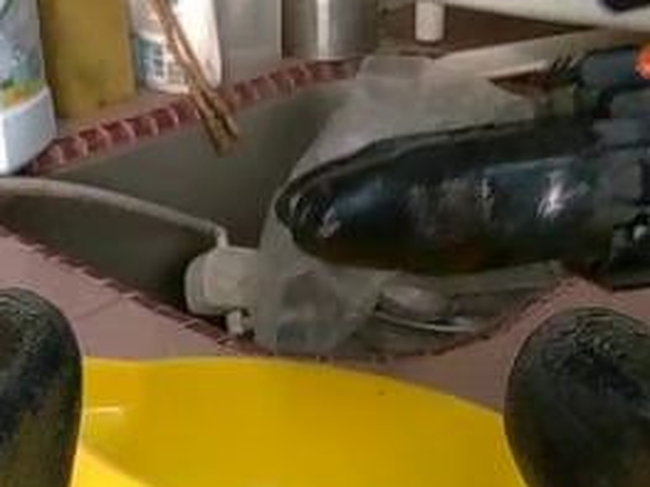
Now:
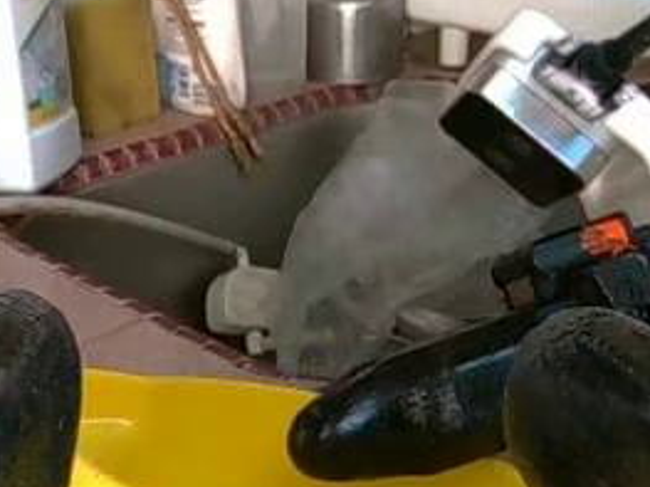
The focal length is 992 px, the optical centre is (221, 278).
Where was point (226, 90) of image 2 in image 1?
[201, 68]
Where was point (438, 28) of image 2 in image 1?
[414, 2]
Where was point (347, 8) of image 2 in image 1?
out of view
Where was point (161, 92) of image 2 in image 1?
[136, 72]
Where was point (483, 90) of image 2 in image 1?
moved
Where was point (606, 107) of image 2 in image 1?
moved
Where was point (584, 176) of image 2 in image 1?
moved
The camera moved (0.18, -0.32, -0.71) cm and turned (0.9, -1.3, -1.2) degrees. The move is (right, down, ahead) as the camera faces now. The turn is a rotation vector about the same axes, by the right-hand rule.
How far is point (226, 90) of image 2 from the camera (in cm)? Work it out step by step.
Match in image 1: (201, 68)
Lens distortion: small
Corrected for the turn = (201, 68) rotated by (-0.9, 1.3, 1.2) degrees = (228, 84)
Shift in y = 84 - 90 = -6 px, too small to triangulate
Estimated depth ≈ 72.0 cm
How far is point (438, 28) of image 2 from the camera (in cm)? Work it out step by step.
Match in image 1: (414, 2)
Lens distortion: small
Corrected for the turn = (414, 2) rotated by (-0.9, 1.3, 1.2) degrees = (442, 22)
Shift in y = 22 - 28 = -6 px, too small to triangulate
Estimated depth ≈ 81.6 cm
